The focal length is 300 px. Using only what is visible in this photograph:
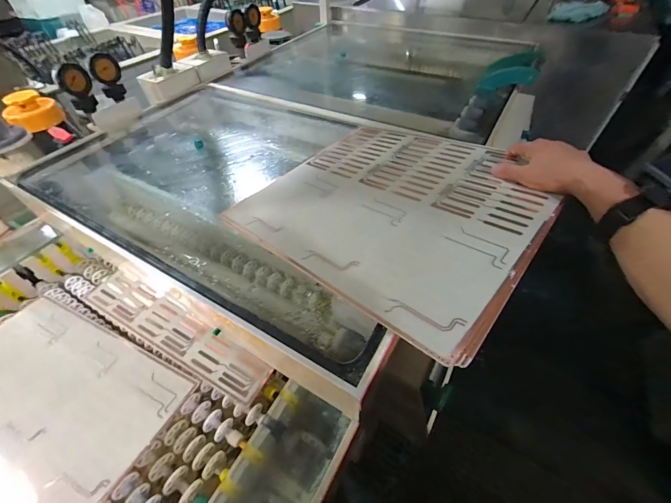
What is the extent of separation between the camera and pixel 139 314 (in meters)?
0.661

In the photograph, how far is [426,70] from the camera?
1571 millimetres

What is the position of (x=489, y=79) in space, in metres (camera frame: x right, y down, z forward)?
(0.487, -0.543, 0.941)

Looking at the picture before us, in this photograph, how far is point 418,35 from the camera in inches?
60.57

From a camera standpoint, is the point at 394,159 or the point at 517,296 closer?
the point at 394,159

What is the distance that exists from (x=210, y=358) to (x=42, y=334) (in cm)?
36.5

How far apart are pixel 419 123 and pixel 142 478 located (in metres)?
1.055

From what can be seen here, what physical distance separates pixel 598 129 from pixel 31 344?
1874 millimetres

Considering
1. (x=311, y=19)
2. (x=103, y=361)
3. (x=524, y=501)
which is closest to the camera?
(x=103, y=361)

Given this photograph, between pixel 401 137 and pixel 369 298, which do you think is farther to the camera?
pixel 401 137

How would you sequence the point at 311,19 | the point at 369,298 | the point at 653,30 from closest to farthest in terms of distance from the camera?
the point at 369,298, the point at 653,30, the point at 311,19

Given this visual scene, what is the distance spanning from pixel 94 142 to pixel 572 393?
70.44 inches

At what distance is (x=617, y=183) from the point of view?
38.0cm

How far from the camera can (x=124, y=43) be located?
2.023 meters

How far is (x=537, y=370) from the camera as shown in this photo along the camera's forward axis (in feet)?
3.803

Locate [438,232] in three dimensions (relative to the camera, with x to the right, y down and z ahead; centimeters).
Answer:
(15.2, -2.8, 43.9)

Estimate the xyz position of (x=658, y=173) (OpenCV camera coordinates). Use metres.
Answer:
(0.374, -0.091, 0.346)

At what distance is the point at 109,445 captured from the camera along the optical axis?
1.538 ft

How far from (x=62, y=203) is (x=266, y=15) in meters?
1.389

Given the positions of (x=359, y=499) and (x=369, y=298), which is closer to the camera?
(x=369, y=298)

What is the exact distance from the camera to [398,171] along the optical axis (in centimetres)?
58.4

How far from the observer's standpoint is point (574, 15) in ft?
3.578

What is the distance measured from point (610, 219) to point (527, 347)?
3.039 feet
